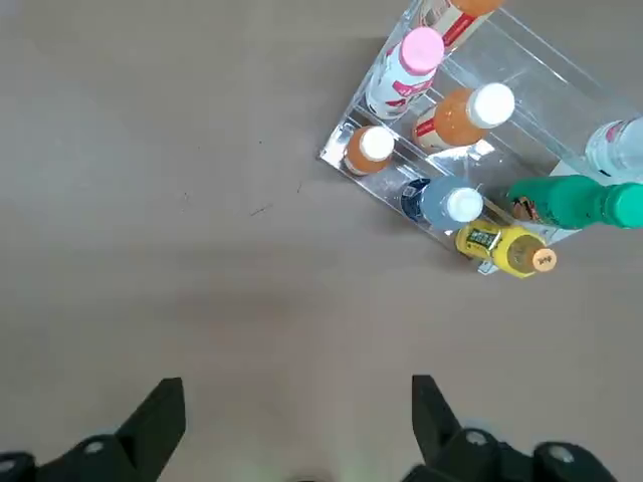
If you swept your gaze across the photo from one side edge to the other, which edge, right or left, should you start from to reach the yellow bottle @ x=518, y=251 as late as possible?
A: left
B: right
A
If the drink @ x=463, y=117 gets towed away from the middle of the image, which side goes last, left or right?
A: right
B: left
B
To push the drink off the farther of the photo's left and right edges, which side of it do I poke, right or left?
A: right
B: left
A
